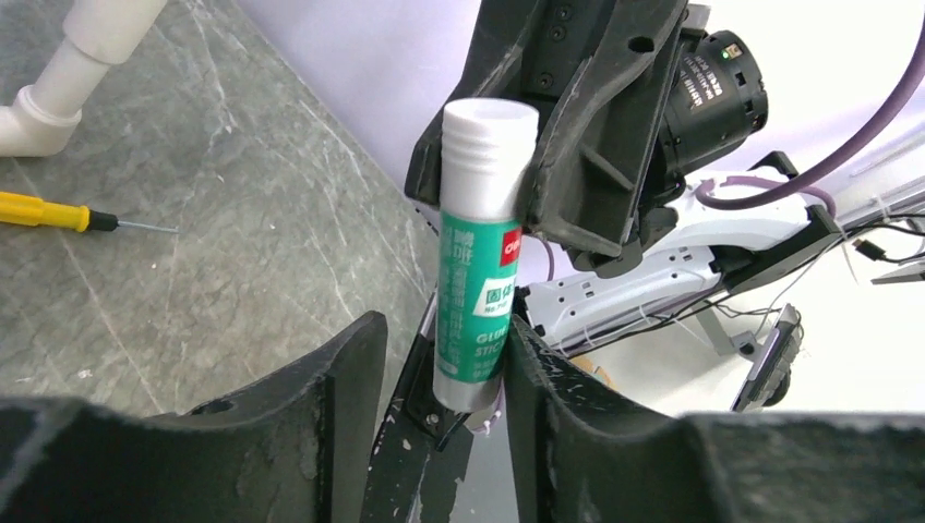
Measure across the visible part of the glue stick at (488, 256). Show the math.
Physical span ≈ 1.9 cm
Edges: (439, 253), (518, 259)
Apparent span = sqrt((518 - 439)^2 + (259 - 253)^2) = 79 px
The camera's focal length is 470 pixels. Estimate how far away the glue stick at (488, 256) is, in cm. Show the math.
Depth = focal length * physical span / apparent span = 470 * 1.9 / 79 = 11.3 cm
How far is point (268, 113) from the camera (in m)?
0.575
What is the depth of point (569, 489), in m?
0.061
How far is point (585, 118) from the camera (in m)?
0.114
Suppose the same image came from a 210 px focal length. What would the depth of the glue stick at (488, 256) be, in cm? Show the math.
Depth = focal length * physical span / apparent span = 210 * 1.9 / 79 = 5.1 cm
